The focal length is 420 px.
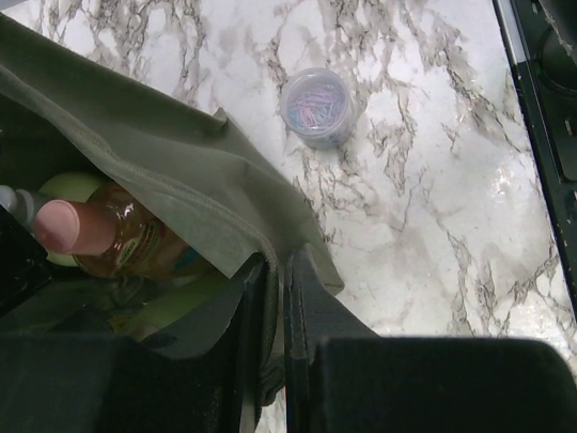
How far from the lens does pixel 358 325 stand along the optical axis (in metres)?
0.084

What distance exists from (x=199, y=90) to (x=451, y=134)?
0.256 meters

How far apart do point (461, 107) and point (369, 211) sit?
12.3 centimetres

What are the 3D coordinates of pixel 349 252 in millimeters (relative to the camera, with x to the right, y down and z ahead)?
(57, 33, 385)

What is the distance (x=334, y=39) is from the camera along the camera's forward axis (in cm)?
40.3

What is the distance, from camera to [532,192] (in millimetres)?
347

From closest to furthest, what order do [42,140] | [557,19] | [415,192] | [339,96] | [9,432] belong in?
1. [9,432]
2. [557,19]
3. [42,140]
4. [339,96]
5. [415,192]

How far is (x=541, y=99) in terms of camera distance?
1.136 feet

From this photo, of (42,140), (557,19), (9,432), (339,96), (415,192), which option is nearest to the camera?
(9,432)

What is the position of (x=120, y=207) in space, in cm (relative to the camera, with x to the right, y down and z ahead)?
(-10.1, -0.5, 25.2)

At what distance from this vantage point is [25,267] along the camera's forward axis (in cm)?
18.9

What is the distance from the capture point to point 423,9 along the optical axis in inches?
15.03

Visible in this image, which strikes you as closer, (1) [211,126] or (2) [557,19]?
(2) [557,19]

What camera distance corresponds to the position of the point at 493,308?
1.145ft

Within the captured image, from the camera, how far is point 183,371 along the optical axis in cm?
4.4

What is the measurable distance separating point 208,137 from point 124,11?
0.709ft

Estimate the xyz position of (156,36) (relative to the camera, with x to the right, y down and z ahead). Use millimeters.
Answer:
(-145, -198, 459)

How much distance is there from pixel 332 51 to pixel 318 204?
150mm

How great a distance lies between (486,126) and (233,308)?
340 millimetres

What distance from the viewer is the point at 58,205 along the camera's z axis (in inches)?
8.87

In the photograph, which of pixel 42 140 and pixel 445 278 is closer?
pixel 42 140

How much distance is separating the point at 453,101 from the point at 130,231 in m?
0.291

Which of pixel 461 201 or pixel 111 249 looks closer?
pixel 111 249
